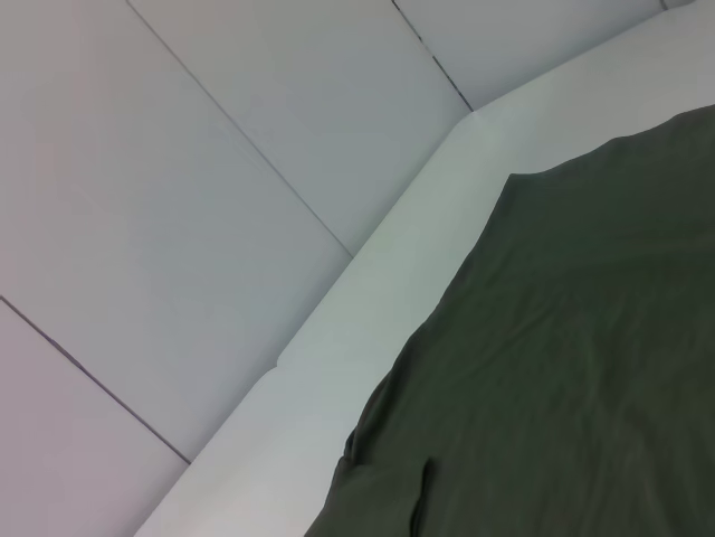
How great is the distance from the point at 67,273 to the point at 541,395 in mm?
587

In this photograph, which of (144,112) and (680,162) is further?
(144,112)

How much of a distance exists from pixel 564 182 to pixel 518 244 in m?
0.089

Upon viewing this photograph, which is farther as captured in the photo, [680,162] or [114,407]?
[114,407]

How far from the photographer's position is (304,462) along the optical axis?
0.643 metres

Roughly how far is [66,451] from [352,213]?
0.511 m

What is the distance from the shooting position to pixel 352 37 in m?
1.065

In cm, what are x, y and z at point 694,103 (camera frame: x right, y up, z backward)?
(31.1, 15.8, -64.3)

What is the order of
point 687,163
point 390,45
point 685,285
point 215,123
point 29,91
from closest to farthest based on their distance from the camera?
point 685,285
point 687,163
point 29,91
point 215,123
point 390,45

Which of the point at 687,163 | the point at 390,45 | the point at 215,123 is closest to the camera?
the point at 687,163

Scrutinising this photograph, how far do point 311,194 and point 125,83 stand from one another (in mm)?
292

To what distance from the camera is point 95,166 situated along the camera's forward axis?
0.833 meters

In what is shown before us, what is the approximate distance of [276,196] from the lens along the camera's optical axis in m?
0.973

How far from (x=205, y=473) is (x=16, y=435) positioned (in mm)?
212

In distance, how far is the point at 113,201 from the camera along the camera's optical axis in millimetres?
843

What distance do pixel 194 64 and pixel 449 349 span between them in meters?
0.557

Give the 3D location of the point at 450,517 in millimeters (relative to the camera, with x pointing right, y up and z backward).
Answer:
(56, -158, -438)

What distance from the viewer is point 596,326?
0.486 m

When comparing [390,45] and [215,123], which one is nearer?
[215,123]

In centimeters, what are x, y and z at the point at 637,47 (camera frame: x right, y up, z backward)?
(34.2, 28.0, -85.6)

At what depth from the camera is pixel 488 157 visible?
939 mm

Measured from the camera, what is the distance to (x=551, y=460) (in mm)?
415

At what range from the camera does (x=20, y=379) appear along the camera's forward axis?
769 millimetres
